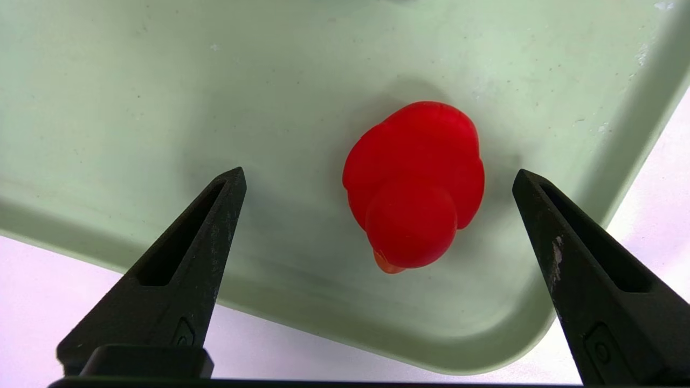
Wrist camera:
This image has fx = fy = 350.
Query: From the camera's point of view, which is nearer: the red rubber duck @ 413,173 or the green tray @ 164,92?
Result: red rubber duck
Query: What gripper opening do I need for the red rubber duck @ 413,173? [centimetres] Number only.
Result: 4.3
